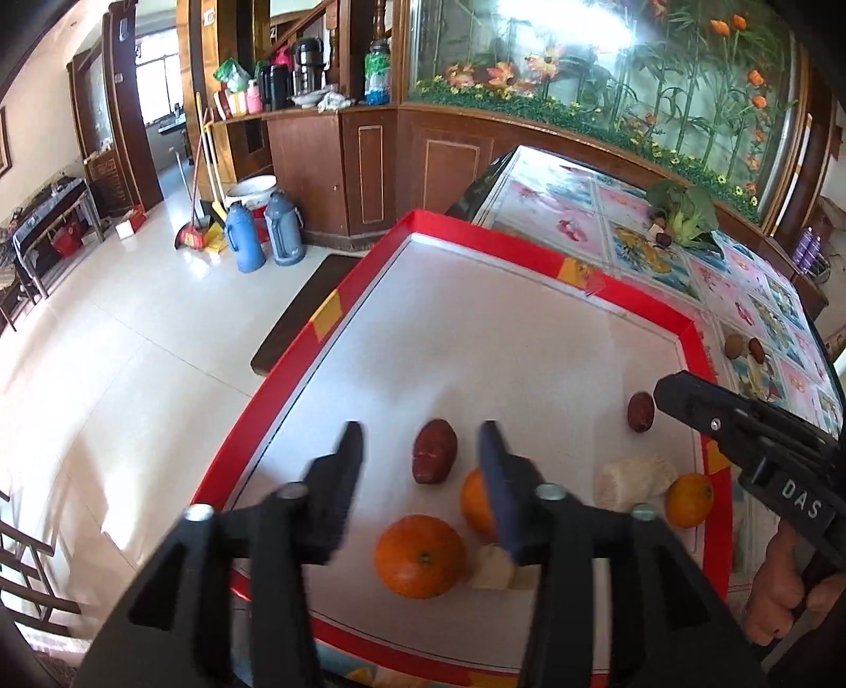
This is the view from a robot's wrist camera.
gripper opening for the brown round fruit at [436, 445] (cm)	2
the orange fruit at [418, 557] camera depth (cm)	9
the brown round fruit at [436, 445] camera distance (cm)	13
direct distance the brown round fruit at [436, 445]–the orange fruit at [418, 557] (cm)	5
